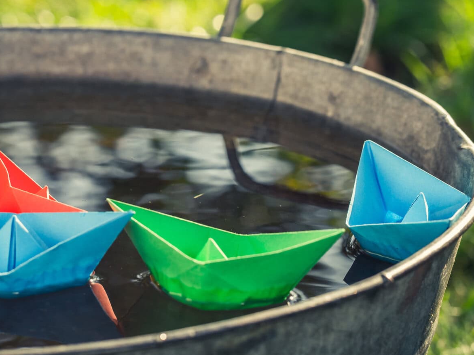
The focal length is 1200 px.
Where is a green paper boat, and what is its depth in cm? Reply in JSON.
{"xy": [222, 259], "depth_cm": 81.4}
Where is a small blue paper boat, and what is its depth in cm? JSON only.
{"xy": [9, 248], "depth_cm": 82.0}
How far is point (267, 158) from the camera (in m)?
1.069
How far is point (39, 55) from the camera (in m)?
1.241
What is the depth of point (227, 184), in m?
1.010
